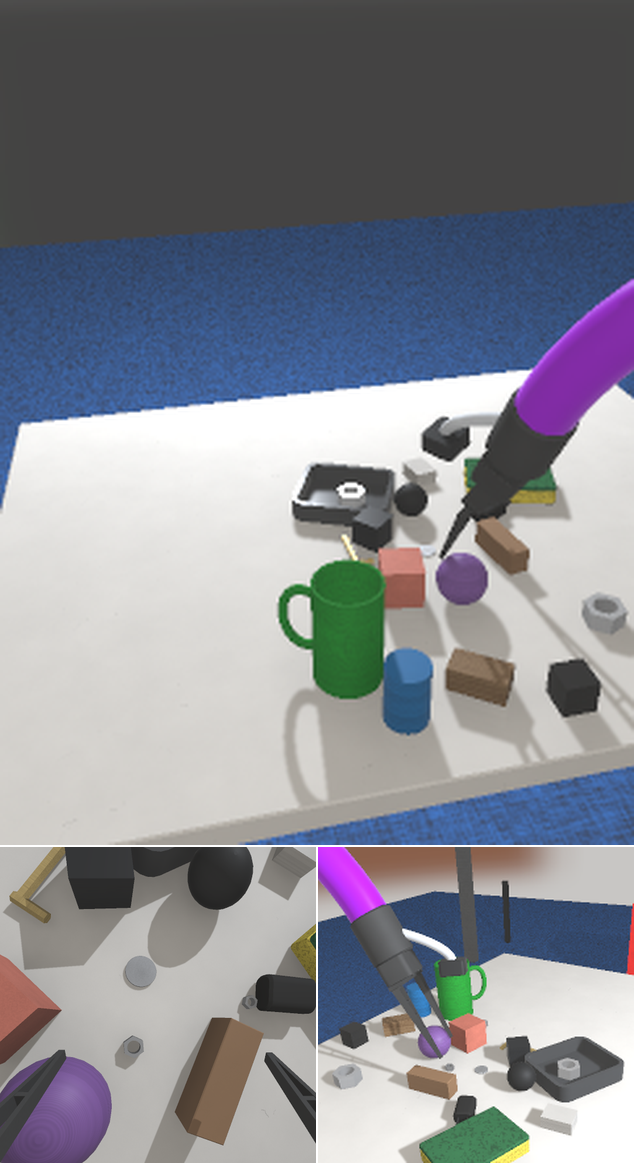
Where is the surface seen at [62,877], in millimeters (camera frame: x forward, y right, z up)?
(153, -65, 87)

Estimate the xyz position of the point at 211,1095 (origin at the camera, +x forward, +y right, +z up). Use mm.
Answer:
(134, 33, -55)

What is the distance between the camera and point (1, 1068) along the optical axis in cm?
14.1

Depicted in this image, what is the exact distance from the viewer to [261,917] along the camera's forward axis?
180 millimetres

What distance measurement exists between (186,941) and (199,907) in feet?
0.094

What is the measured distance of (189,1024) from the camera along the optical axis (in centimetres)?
16.5

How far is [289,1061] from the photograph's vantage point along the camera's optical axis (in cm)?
17.9

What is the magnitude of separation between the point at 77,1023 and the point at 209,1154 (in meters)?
0.133

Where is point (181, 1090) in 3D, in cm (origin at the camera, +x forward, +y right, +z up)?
(16.2, 1.7, -6.1)

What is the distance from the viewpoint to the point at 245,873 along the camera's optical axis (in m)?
0.135

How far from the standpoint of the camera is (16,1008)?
0.335 ft

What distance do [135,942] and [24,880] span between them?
3.21 inches

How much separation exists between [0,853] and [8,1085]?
14.6 centimetres

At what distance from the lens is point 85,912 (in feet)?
0.509

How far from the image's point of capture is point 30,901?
0.472ft

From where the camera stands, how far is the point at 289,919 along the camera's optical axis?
185mm

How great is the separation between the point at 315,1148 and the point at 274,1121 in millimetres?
45
